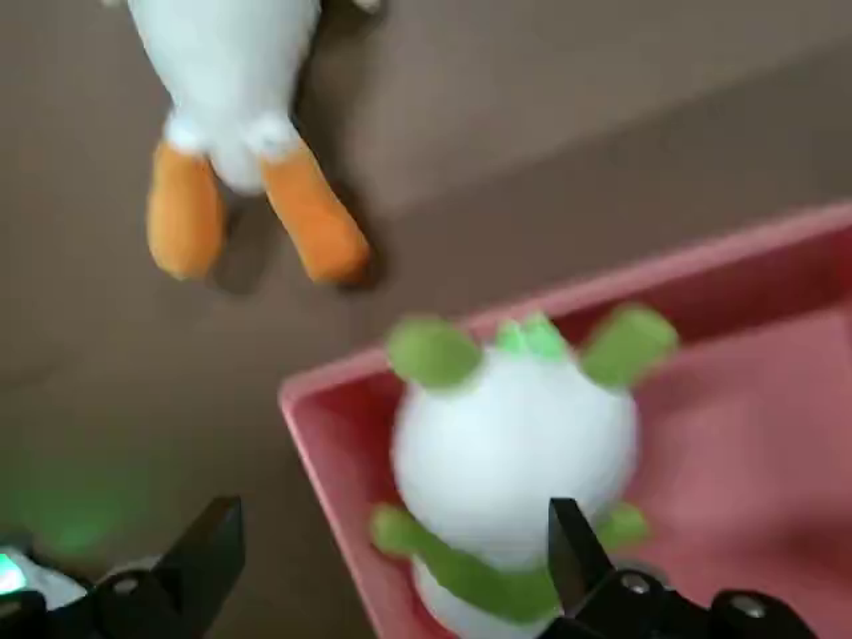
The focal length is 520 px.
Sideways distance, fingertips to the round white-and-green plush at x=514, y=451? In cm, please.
My estimate is 4.3 cm right.
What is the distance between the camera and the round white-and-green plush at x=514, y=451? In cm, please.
I'd say 20.7 cm.
